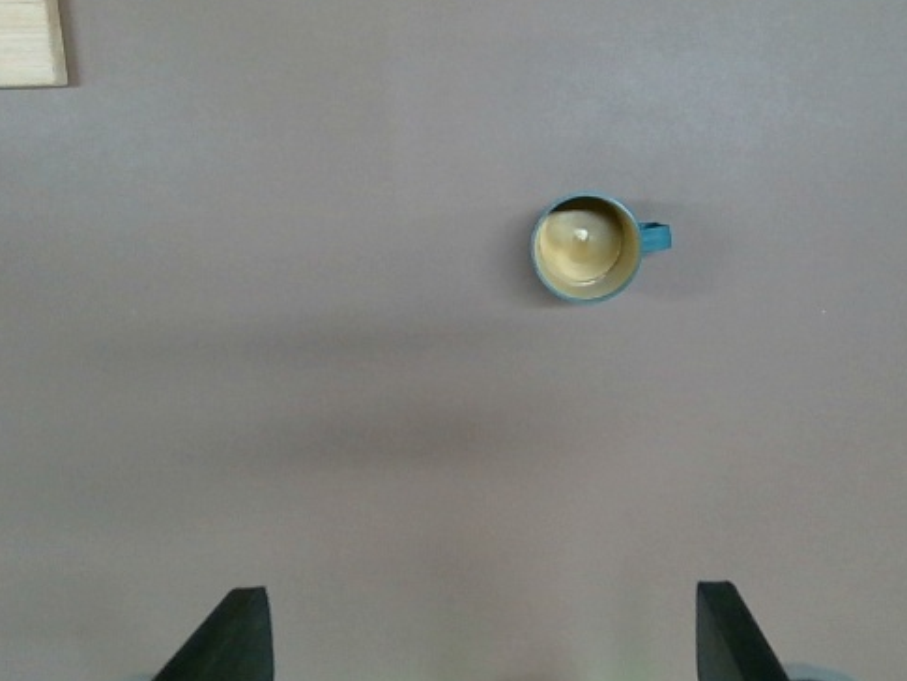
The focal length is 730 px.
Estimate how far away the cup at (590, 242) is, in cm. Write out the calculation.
Physical size ≈ 9.3 cm
Opposite edges: (545, 285), (627, 209)
Size in pixels = √((627 - 545)² + (285 - 209)²) = 112 px
Depth = focal length · physical size / size in pixels = 730 · 9.3 / 112 = 60.6 cm
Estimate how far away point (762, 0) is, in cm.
58.1
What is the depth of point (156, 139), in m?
0.62
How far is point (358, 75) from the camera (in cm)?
60.8
